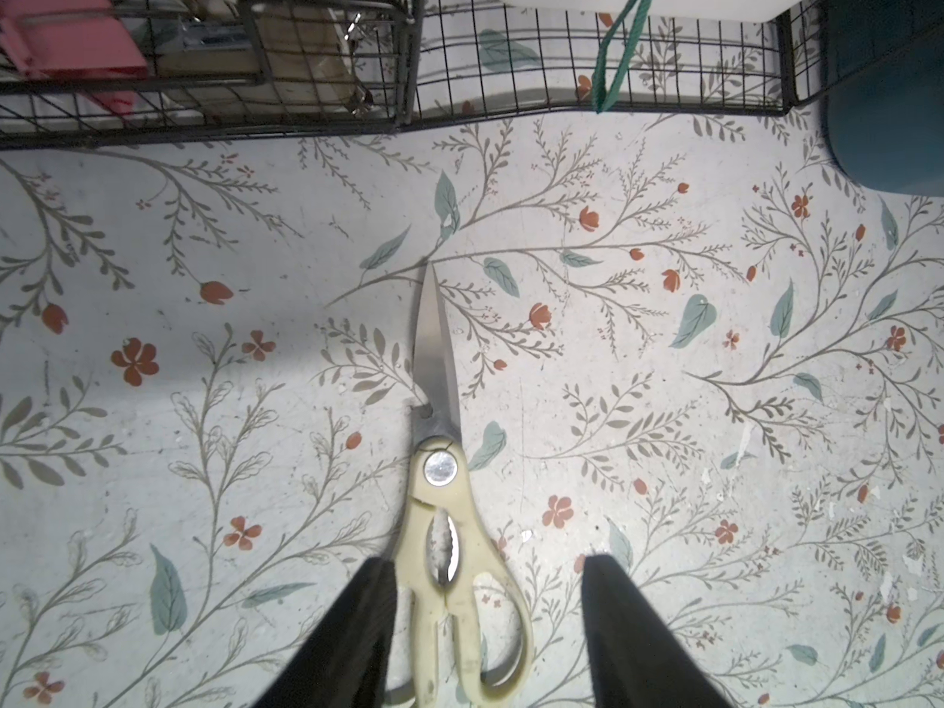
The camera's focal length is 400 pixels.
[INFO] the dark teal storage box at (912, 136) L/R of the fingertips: right
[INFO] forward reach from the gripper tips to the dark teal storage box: 0.161 metres
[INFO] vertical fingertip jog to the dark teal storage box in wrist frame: 0.086 metres up
